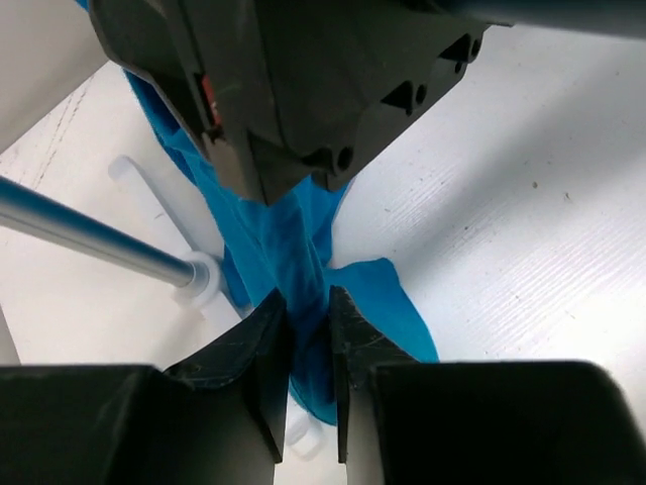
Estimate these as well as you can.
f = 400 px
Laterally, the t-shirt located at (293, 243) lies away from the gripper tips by 0.4 cm left.
